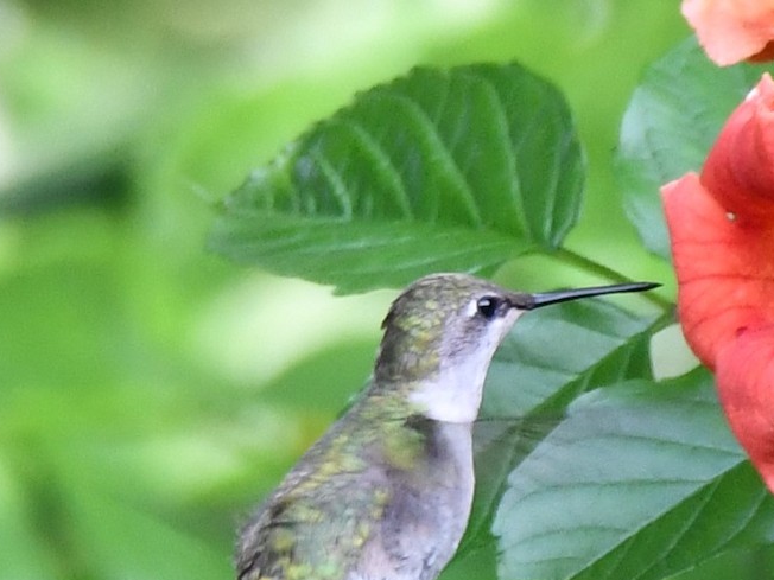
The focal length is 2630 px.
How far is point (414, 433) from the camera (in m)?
0.342
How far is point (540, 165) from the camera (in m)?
0.336
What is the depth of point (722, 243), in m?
0.282
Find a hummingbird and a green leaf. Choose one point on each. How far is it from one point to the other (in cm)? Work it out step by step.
Hummingbird: at (367, 526), depth ≈ 34.4 cm
Green leaf: at (413, 184), depth ≈ 33.8 cm
Offset across the image ≈ 4.4 cm
Depth offset = 34.4 - 33.8 = 0.6 cm
Total distance = sqrt(offset across the image^2 + depth offset^2) = sqrt(4.4^2 + 0.6^2) = 4.4 cm
